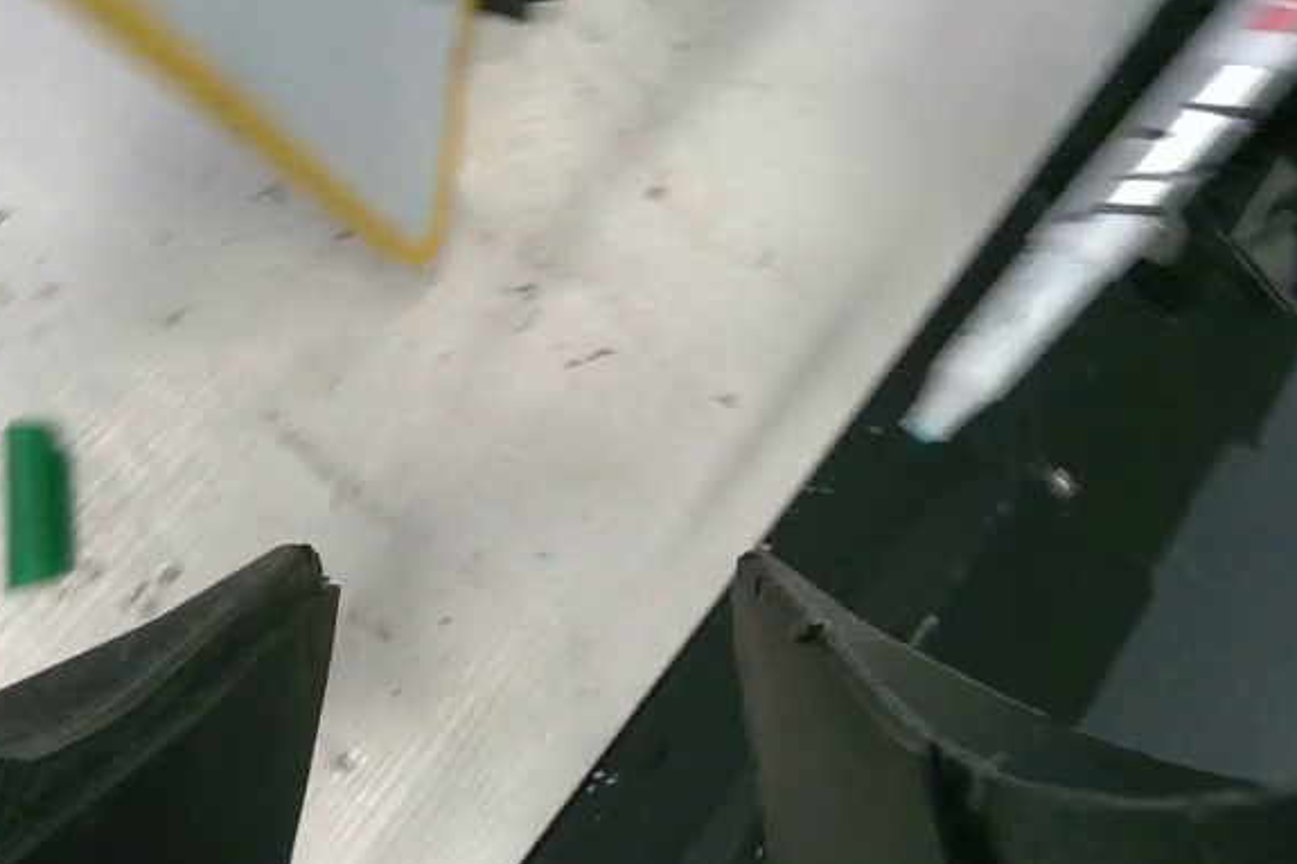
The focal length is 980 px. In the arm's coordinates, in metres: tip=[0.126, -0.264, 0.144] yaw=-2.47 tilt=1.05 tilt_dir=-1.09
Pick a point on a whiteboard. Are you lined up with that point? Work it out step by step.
Whiteboard: pixel (287, 5)
Where the gripper would land, going straight down: (398, 575)
Error right in the picture: about -0.039 m
Error up in the picture: about 0.107 m
Picture right, in the arm's axes = (cos(yaw), sin(yaw)) = (cos(-2.47), sin(-2.47)) = (-0.783, -0.622)
Picture up, in the arm's axes = (-sin(yaw), cos(yaw)) = (0.622, -0.783)
Move = error right * picture right + error up * picture up = -0.039 * (-0.783, -0.622) + 0.107 * (0.622, -0.783) = (0.097, -0.060) m
New position = tip + move = (0.126, -0.264) + (0.097, -0.060) = (0.223, -0.324) m
Length of the move = sqrt(0.097^2 + (-0.060)^2) = 0.114 m
Lined up (within 0.02 m)? 0.114 >= 0.02, so no
